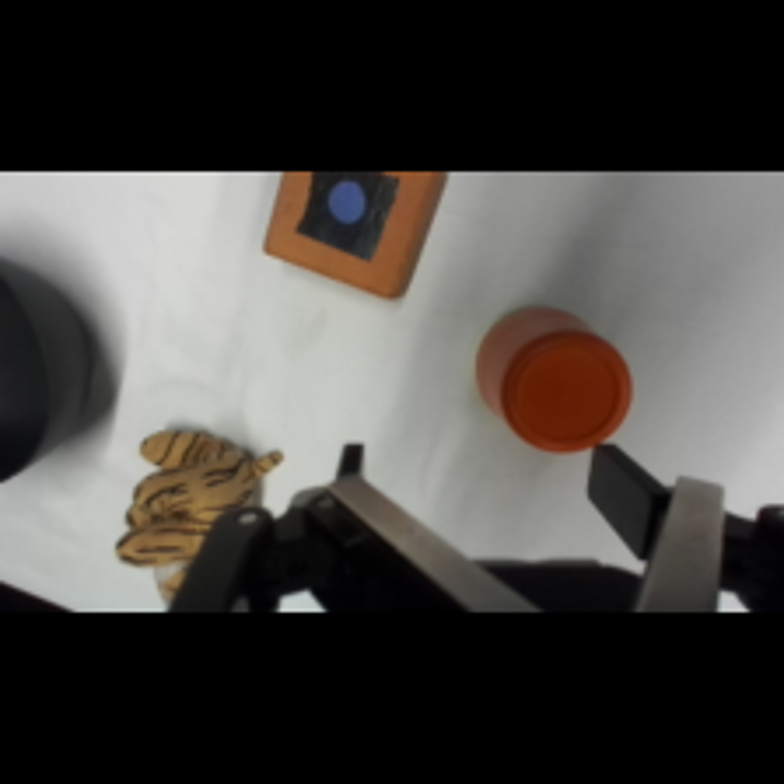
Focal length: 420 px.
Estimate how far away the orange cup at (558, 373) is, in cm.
20.1
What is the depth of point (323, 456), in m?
0.322
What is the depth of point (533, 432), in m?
0.215
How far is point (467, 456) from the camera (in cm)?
30.6
